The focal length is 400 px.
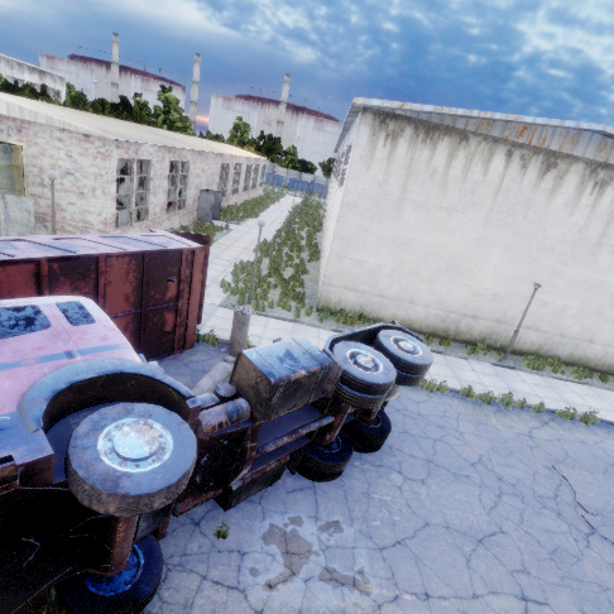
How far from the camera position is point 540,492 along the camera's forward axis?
29.9 ft

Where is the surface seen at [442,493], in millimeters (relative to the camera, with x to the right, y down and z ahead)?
(2897, 3998, 8377)

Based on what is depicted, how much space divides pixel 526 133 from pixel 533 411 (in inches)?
388

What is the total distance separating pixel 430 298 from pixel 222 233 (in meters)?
17.3

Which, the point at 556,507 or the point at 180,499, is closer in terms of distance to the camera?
the point at 180,499

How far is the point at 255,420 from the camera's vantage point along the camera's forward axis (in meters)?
5.93

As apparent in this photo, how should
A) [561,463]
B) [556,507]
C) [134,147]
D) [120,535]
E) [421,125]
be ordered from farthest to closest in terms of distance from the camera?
[134,147] > [421,125] > [561,463] > [556,507] > [120,535]

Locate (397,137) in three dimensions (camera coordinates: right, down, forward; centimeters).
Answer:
(330, -616, 1532)

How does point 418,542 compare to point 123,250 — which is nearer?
point 418,542

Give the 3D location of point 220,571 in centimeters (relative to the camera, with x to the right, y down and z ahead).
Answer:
(-130, 396, 575)

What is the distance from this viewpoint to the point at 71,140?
55.9 ft

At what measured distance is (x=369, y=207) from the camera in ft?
52.9

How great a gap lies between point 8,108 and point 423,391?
1909 centimetres

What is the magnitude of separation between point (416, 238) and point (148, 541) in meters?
14.1

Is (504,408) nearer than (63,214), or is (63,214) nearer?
(504,408)

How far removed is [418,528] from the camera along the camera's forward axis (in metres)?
7.32

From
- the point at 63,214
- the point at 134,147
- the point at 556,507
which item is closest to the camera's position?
the point at 556,507

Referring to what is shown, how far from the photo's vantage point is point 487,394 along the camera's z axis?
41.4 feet

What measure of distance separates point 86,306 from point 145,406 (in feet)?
6.96

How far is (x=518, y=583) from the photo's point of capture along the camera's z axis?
664 cm

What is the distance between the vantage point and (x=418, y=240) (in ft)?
54.0

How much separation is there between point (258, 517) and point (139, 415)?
3.52 meters

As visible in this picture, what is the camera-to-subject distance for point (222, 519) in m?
6.21
